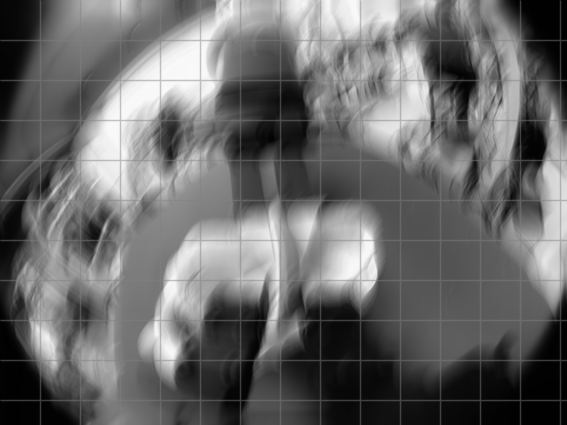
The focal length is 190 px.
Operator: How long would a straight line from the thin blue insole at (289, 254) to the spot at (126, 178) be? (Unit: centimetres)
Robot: About 485.8 centimeters apart.
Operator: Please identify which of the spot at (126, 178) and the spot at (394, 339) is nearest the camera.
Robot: The nearer one is the spot at (394, 339).
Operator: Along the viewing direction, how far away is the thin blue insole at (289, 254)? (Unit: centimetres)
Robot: Approximately 9.7 centimeters.
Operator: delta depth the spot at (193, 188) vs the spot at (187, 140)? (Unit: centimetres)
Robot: About 30.9 centimeters.
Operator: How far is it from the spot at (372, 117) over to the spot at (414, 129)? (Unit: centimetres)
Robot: Approximately 51.0 centimeters.
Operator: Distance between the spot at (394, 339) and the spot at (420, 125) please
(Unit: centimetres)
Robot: My estimate is 189.7 centimeters.
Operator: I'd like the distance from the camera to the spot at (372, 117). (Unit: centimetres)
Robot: Maybe 165.4 centimeters.
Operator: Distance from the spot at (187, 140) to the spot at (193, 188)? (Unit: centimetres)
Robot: Roughly 34.7 centimeters in a straight line.
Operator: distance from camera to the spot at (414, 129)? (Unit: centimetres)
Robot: 127.9 centimeters from the camera.
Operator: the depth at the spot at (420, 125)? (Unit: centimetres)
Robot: It's roughly 129.9 centimeters from the lens.
